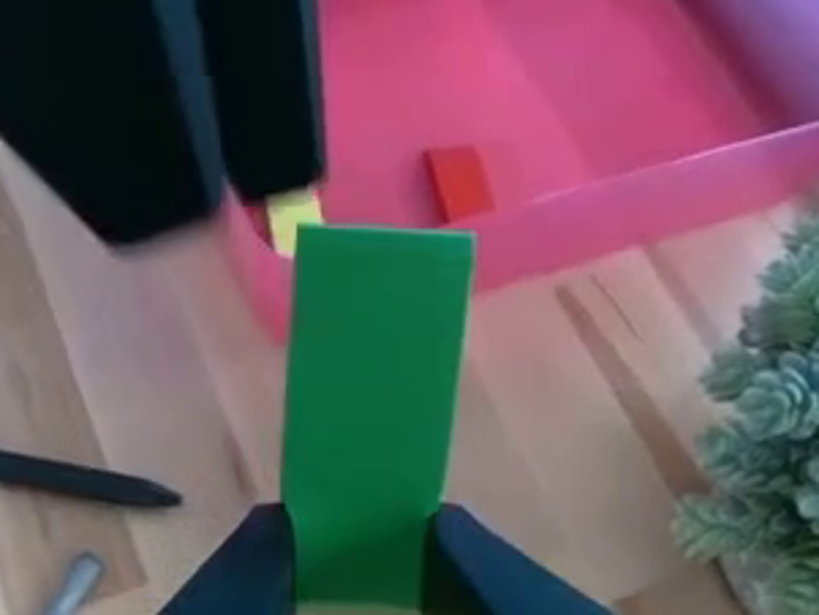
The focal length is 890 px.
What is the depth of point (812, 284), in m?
0.225
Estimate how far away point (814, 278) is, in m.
0.225
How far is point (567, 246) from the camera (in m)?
0.322
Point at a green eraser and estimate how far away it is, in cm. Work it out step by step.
Pixel: (365, 409)
Opposite edges: (357, 607), (387, 229)
Size in pixels = √((387 − 357)² + (607 − 229)²) = 379 px
Real size ≈ 4.4 cm
Distance = focal length × real size ÷ size in pixels = 890 × 4.4 ÷ 379 = 10.3 cm
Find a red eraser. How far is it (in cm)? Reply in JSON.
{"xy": [458, 178], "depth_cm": 34.8}
